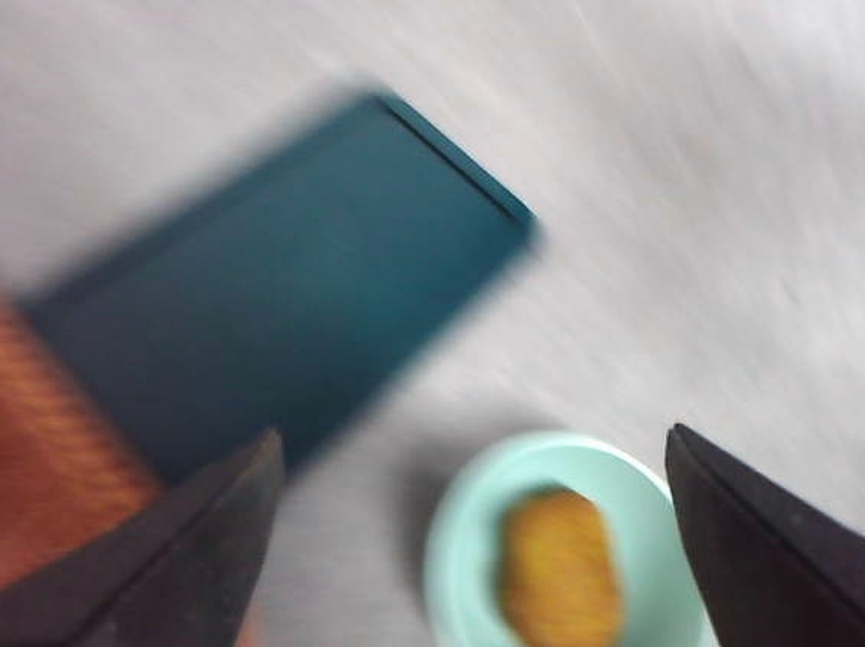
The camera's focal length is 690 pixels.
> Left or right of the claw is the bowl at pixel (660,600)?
Right
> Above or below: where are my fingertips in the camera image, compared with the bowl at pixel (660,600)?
Above
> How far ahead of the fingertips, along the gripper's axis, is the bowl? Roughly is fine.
Approximately 0.14m
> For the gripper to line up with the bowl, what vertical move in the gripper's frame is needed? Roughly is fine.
Down 0.18m
